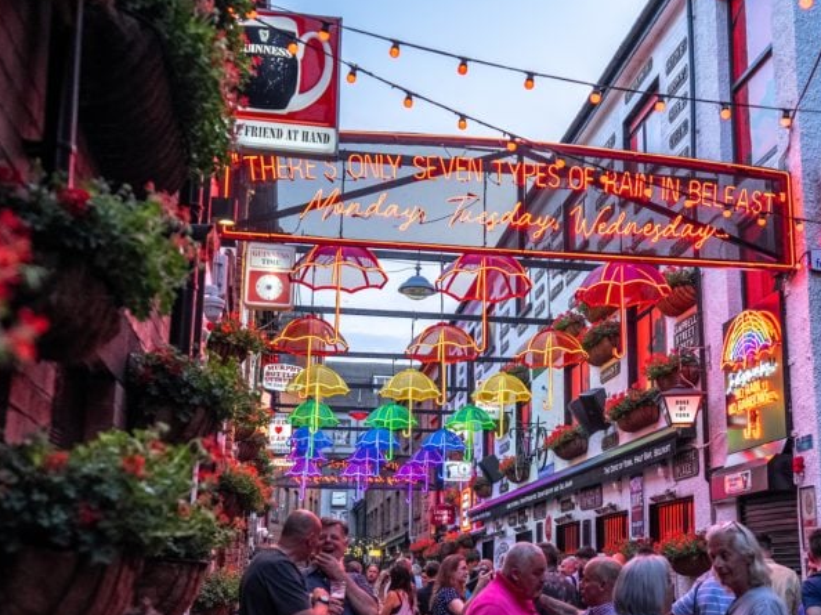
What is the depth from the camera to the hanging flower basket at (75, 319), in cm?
330.1
